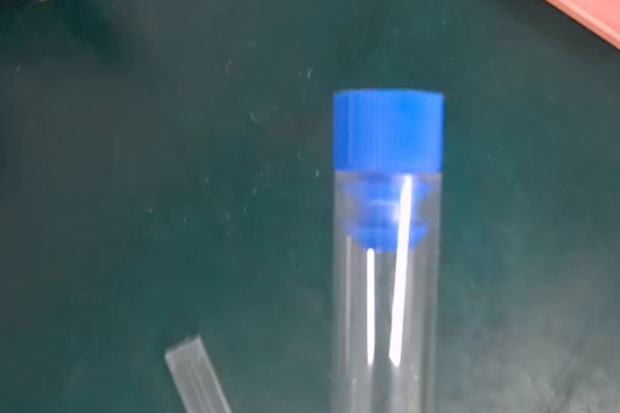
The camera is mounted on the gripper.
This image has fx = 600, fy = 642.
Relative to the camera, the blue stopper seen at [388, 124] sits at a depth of 8 centimetres.
